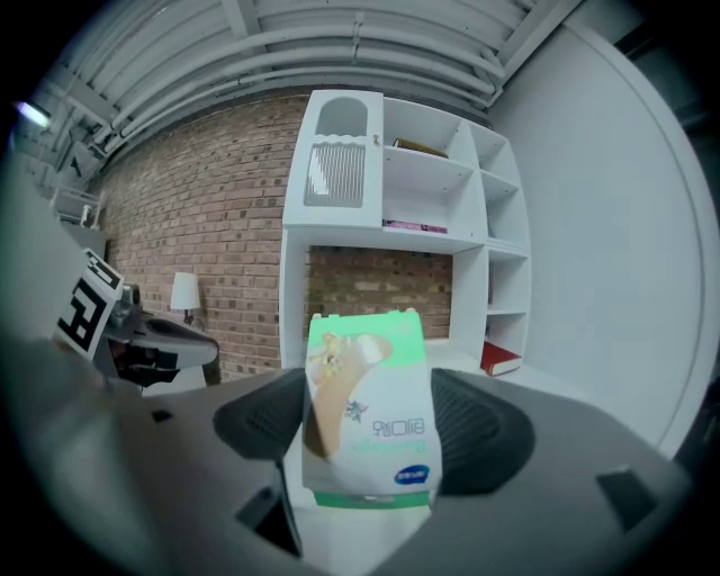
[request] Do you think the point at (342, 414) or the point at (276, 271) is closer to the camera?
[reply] The point at (342, 414), by the look of it.
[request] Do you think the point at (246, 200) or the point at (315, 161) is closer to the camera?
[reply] The point at (315, 161), by the look of it.
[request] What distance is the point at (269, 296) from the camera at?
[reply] That's 31 inches.
